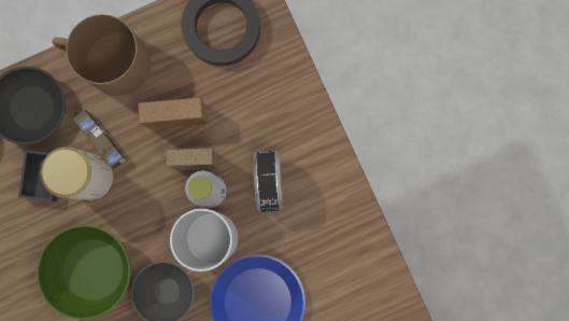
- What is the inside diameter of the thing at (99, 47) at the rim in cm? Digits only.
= 9.2
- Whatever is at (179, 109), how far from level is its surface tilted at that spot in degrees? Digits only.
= 0
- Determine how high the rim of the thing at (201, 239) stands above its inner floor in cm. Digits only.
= 11.7
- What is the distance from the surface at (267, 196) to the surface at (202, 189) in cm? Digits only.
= 9.2
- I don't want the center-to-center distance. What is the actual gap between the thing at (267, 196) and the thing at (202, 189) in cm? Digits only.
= 4.5
